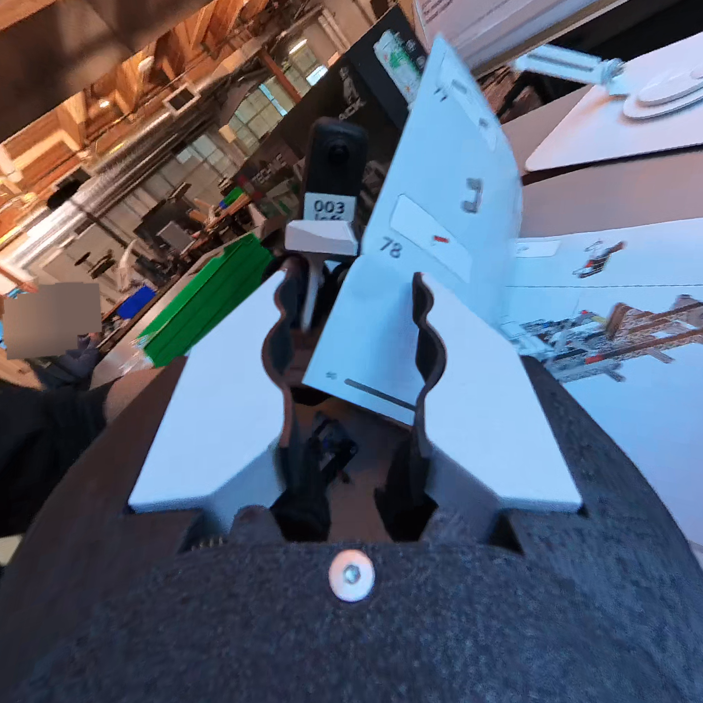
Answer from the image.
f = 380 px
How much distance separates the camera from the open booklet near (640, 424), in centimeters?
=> approximately 16.4 centimeters
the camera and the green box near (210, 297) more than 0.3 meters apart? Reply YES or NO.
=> YES
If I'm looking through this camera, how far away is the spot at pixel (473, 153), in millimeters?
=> approximately 186 millimeters
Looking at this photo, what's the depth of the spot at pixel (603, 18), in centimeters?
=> approximately 90.6 centimeters
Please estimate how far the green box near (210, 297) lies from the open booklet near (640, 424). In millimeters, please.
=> approximately 629 millimeters
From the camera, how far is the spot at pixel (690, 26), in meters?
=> approximately 0.840 meters
